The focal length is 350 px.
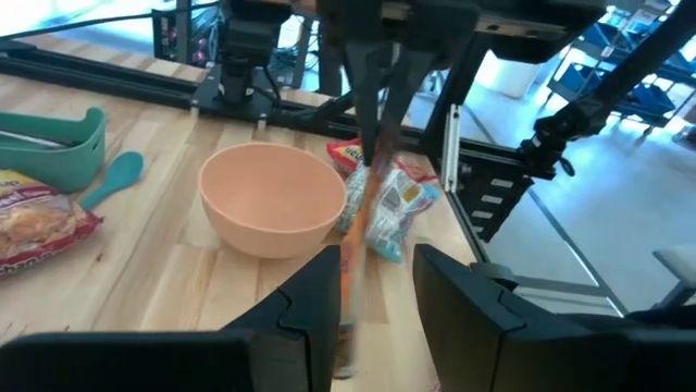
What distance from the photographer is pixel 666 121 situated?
169.65 inches

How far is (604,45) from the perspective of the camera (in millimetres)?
4005

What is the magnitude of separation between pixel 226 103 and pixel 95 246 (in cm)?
31.9

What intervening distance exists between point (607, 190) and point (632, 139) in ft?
6.833

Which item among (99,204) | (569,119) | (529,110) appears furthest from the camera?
(529,110)

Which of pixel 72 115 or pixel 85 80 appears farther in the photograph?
pixel 85 80

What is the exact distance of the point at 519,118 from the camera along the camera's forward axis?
3.835m

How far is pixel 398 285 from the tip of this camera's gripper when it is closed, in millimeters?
299

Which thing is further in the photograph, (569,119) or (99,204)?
(569,119)

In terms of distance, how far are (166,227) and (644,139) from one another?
5929mm

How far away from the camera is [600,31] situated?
13.618ft

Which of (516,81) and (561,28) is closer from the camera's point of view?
(561,28)

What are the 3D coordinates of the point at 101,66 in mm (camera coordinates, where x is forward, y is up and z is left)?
(584, 222, 417)

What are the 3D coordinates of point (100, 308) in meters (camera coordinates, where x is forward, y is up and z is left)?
(0.289, -0.091, 0.208)

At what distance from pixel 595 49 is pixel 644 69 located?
4.461 m

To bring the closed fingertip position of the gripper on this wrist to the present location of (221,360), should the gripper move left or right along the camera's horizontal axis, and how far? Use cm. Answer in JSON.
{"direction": "left", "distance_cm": 2.3}

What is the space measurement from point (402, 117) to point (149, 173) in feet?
1.261

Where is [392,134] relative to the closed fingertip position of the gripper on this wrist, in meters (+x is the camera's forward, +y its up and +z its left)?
(0.056, 0.050, -0.010)

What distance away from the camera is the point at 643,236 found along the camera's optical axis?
2.531m

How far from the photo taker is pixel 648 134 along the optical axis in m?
4.844

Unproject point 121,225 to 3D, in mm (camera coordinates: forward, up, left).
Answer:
(361, -27, 236)

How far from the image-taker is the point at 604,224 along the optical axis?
8.261 feet

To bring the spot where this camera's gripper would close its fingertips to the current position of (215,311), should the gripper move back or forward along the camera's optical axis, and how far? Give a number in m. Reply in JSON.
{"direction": "forward", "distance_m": 0.205}

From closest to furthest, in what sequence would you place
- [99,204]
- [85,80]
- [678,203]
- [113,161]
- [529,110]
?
[99,204]
[113,161]
[85,80]
[678,203]
[529,110]

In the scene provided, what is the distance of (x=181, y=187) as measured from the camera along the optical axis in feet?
1.408

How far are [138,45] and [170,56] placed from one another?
3.230 ft

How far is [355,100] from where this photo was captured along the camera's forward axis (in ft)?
0.553
